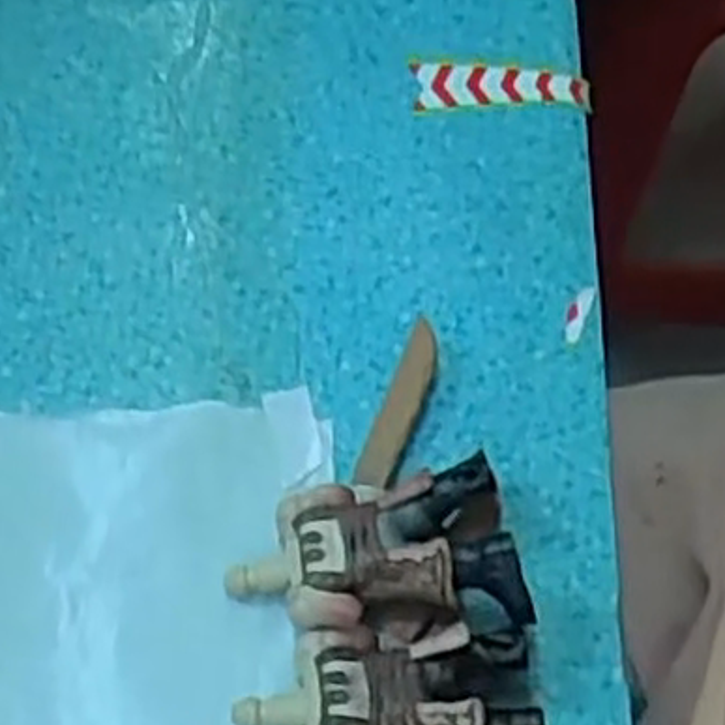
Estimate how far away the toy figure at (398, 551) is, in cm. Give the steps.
Edges: (229, 596), (510, 537)
Real size ≈ 6.2 cm
Size in the image = sqrt((510 - 229)^2 + (596 - 537)^2) = 287 px
Focal length ≈ 1310 px
Depth = focal length * real size / size in the image = 1310 * 6.2 / 287 = 28.3 cm
